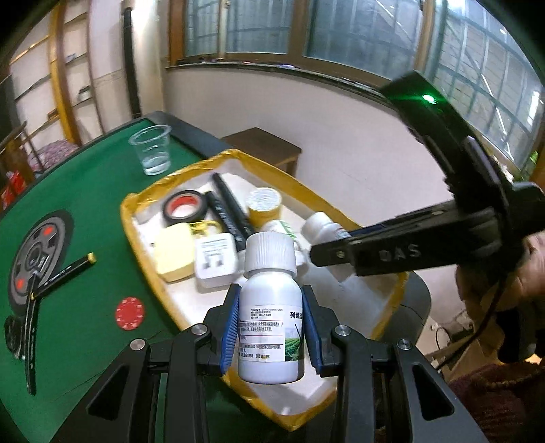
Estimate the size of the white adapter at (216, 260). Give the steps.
Actual span ≈ 5.6 cm
Edges: (216, 233), (216, 288)
Span in pixels = 288 − 233 = 55 px
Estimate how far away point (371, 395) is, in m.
0.04
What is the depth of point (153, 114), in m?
0.56
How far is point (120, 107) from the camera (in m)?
1.45
